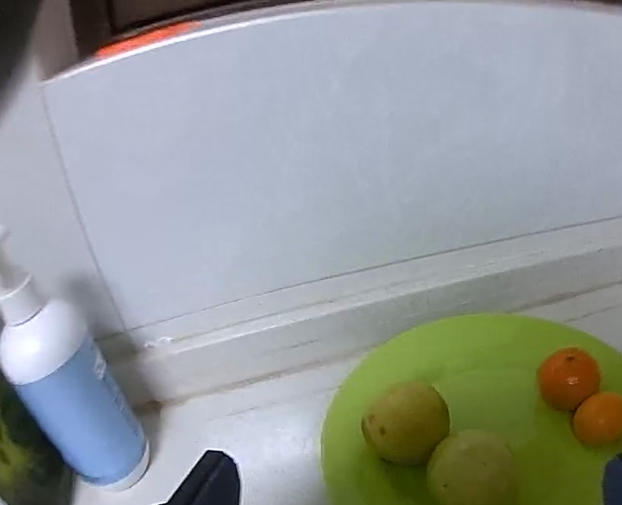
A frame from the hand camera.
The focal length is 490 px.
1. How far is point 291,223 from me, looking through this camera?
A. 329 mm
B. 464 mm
A
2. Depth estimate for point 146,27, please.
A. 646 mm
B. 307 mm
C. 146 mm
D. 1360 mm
B
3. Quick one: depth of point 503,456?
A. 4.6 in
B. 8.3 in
B
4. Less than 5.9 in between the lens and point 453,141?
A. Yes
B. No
B
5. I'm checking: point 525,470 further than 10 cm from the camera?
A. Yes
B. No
A
